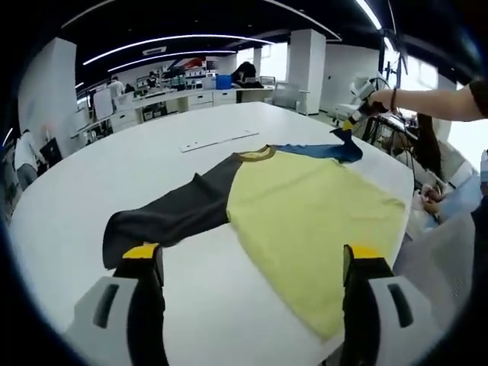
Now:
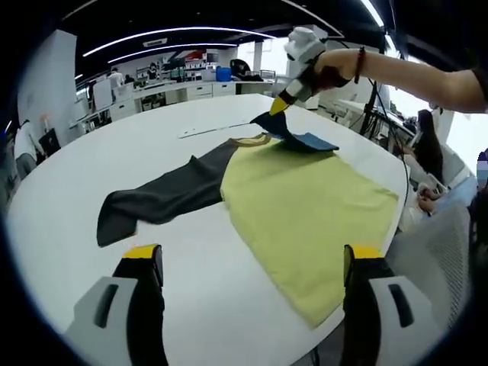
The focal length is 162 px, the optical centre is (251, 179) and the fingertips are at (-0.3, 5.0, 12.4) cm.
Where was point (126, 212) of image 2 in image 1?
[132, 234]
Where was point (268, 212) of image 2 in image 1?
[275, 231]
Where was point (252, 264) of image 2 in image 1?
[259, 282]
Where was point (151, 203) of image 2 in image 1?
[157, 224]
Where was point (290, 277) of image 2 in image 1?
[298, 293]
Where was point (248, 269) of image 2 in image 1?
[254, 286]
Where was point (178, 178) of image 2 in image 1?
[182, 197]
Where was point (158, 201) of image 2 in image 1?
[164, 223]
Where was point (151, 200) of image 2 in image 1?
[157, 222]
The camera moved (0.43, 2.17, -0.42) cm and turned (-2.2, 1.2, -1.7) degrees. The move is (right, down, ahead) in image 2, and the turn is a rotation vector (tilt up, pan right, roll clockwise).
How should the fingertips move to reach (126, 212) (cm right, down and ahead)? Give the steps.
Match in image 1: (132, 234)
Lens distortion: too large to triangulate
Depth by eye: about 21.5 cm
Right of the camera: about -21.9 cm
Down from the camera: about 5.8 cm
Offset = (right, down, depth) - fingertips = (-21.9, 5.8, 21.5) - (-0.3, 5.0, 12.4) = (-21.6, 0.8, 9.1) cm
If I closed now, would that point be between the fingertips? no
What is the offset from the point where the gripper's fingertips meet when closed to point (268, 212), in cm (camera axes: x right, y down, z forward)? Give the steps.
Match in image 1: (275, 231)
Lens distortion: too large to triangulate
Depth by eye: about 25.3 cm
Right of the camera = (x - centre x) * depth / focal length = (268 - 251) * 25.3 / 162 = 2.7 cm
Down from the camera = (y - centre y) * depth / focal length = (212 - 179) * 25.3 / 162 = 5.2 cm
Offset = (right, down, depth) - fingertips = (2.7, 5.2, 25.3) - (-0.3, 5.0, 12.4) = (3.0, 0.2, 12.9) cm
If I closed now, would that point be between the fingertips? no
